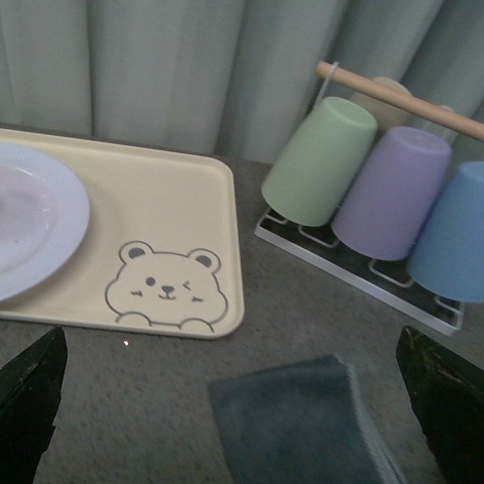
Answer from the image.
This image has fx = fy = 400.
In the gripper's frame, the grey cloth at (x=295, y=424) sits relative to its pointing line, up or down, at 19.7 cm down.
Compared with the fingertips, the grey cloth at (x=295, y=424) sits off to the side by 7.2 cm to the right.
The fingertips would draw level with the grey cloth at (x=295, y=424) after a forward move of 11.9 cm.
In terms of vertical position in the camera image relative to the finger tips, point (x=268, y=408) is further down.
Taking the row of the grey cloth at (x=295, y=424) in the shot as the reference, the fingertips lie above it.
